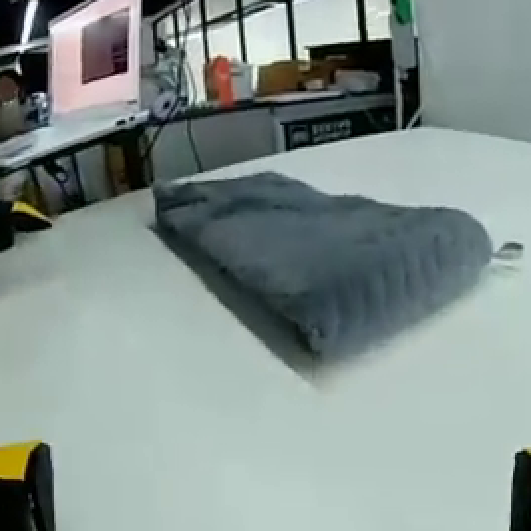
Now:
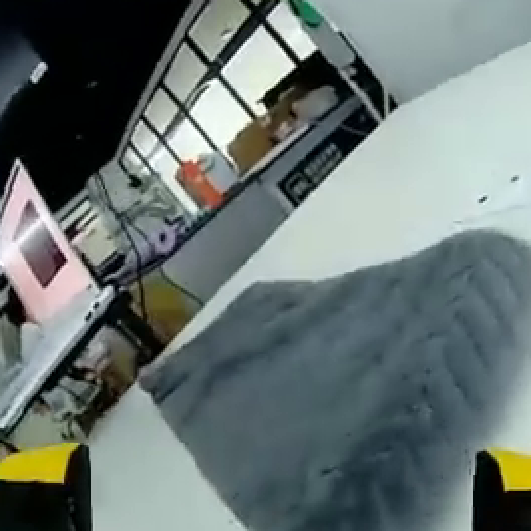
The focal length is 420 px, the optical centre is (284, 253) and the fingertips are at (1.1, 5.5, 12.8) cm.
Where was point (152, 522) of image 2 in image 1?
[124, 284]
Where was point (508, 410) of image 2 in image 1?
[425, 318]
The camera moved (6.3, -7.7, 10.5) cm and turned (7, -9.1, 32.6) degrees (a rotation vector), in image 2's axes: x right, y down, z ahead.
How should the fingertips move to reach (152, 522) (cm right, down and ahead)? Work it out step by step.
Same point in image 1: (124, 284)
Lens distortion: too large to triangulate
Depth ≈ 27.0 cm
Right of the camera ≈ -10.5 cm
Down from the camera ≈ 21.2 cm
From the fingertips = (right, down, depth) - fingertips = (-10.5, 21.2, 27.0) - (1.1, 5.5, 12.8) = (-11.6, 15.7, 14.2) cm
Between the fingers? no
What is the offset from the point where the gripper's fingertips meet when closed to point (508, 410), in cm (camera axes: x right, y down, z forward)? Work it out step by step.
Same point in image 1: (425, 318)
Lens distortion: too large to triangulate
Depth ≈ 16.2 cm
Right of the camera ≈ 10.2 cm
Down from the camera ≈ 7.2 cm
From the fingertips = (right, down, depth) - fingertips = (10.2, 7.2, 16.2) - (1.1, 5.5, 12.8) = (9.1, 1.7, 3.4) cm
Between the fingers? no
